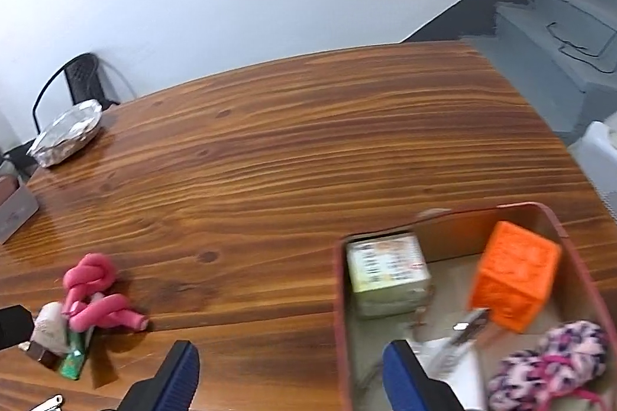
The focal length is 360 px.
**From the middle of the image, which direction, left or right, should a sideways sweep go so that it meets the pink patterned scrunchie on its way to the border? Return JSON.**
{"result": "right"}

**Is there more horizontal room between the pink patterned scrunchie and the left edge of the photo than between it and the right edge? Return JSON.**
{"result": "yes"}

